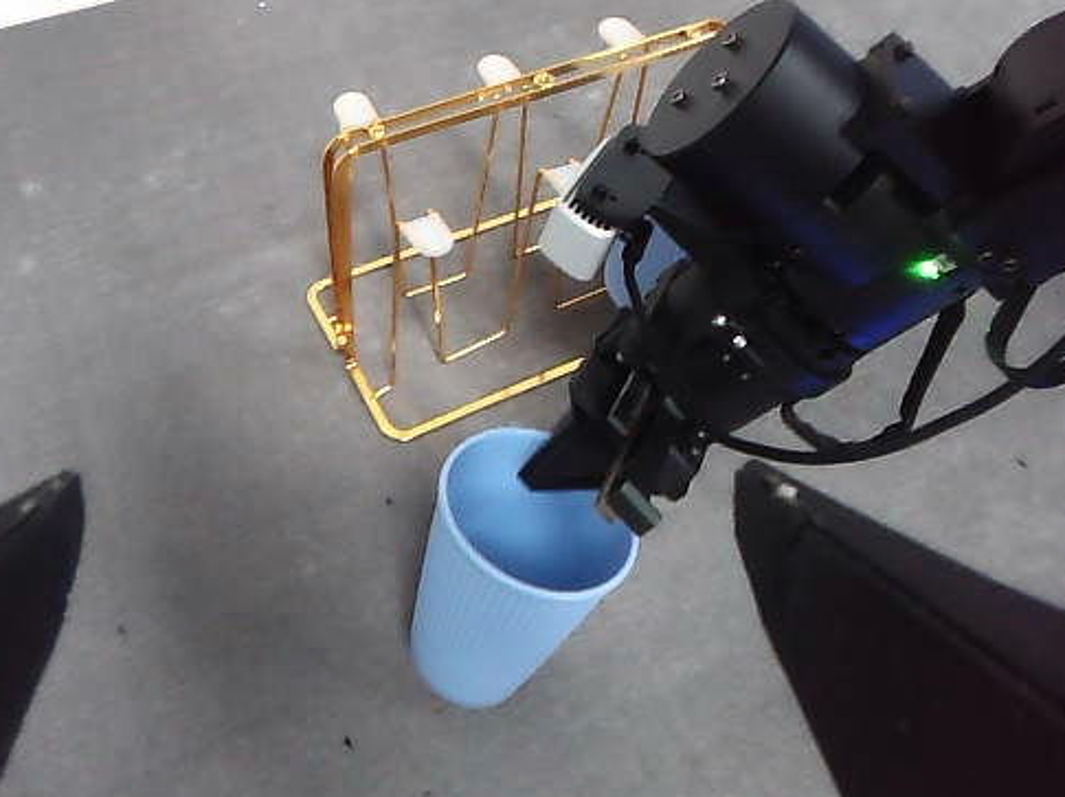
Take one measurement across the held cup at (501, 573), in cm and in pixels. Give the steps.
True span ≈ 7.2 cm
Edges: (432, 507), (567, 636)
Apparent span = √((567 − 432)² + (636 − 507)²) = 187 px
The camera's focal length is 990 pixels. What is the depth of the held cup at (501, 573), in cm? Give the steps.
Distance from the camera = focal length × true span ÷ apparent span = 990 × 7.2 ÷ 187 = 38.1 cm
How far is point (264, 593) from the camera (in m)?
0.50
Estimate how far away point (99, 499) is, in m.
0.53
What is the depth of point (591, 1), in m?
0.82
